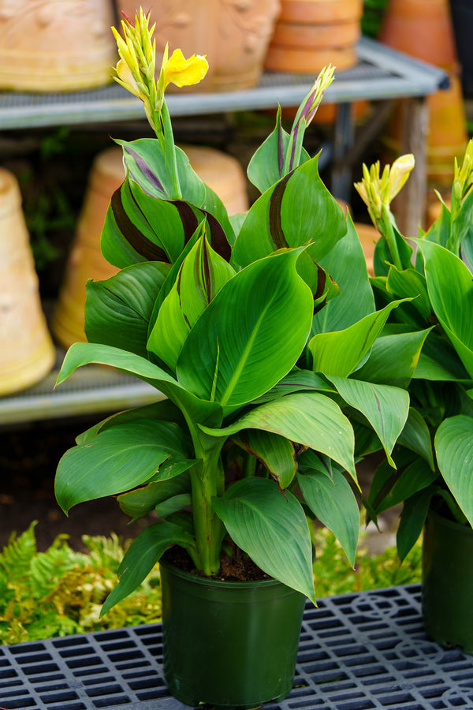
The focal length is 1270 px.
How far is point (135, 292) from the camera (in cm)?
170.6
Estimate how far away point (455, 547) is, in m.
1.88
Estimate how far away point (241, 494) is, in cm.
173.0
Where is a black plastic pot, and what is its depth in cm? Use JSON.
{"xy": [229, 638], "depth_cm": 174.1}
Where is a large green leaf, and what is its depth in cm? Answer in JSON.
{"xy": [144, 374], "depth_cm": 156.1}
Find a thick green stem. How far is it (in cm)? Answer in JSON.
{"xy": [205, 508], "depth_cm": 175.5}
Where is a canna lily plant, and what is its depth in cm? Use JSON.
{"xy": [230, 352], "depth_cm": 166.1}
